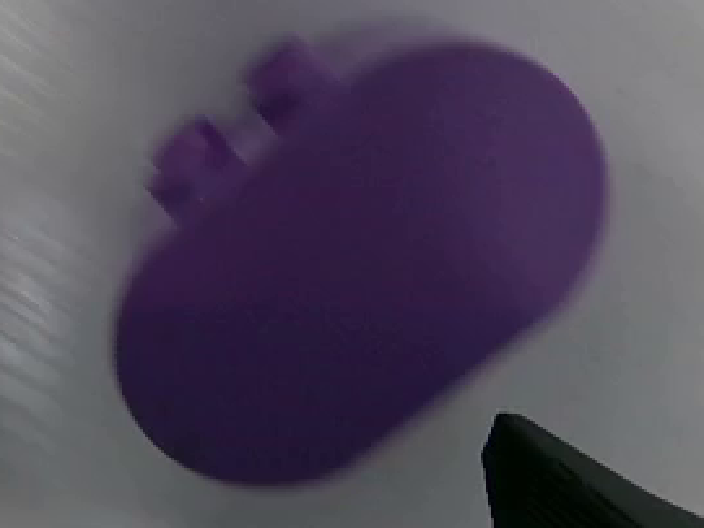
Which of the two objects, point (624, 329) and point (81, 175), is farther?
point (624, 329)

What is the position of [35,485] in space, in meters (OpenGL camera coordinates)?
(-0.050, -0.035, -0.156)

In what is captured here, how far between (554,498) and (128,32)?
0.270ft

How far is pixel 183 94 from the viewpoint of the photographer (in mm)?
143

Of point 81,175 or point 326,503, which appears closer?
point 81,175

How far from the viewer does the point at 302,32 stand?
0.14m

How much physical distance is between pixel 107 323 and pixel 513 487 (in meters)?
0.06

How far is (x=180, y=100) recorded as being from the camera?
5.62 inches

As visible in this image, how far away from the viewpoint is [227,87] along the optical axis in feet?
0.47

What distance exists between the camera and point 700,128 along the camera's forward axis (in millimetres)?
156

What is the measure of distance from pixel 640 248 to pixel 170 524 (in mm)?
85

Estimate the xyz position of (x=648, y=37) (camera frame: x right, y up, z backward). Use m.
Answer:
(0.042, 0.032, -0.151)

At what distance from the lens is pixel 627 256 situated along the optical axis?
0.526 feet

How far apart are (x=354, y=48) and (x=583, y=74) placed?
0.110 ft

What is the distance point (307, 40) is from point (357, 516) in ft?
0.25

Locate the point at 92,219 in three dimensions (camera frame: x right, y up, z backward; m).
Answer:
(-0.038, 0.006, -0.145)

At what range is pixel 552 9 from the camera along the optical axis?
148 millimetres

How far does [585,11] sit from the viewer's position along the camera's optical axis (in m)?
0.15

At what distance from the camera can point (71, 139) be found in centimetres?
14.2
